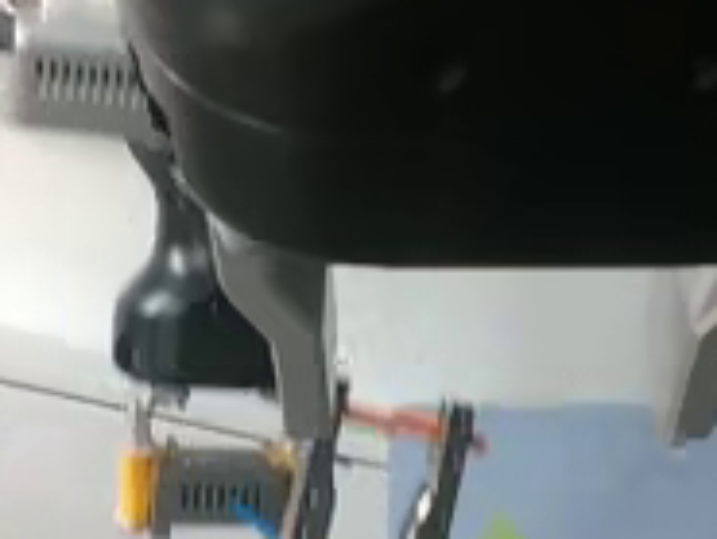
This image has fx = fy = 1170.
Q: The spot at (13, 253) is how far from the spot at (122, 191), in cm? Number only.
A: 13.0
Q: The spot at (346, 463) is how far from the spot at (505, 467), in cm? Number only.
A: 15.6
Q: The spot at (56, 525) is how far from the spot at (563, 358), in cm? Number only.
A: 55.9
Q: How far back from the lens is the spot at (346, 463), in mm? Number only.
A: 1104
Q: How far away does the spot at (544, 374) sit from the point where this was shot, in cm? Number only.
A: 127.5
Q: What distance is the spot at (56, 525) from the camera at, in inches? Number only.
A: 42.1
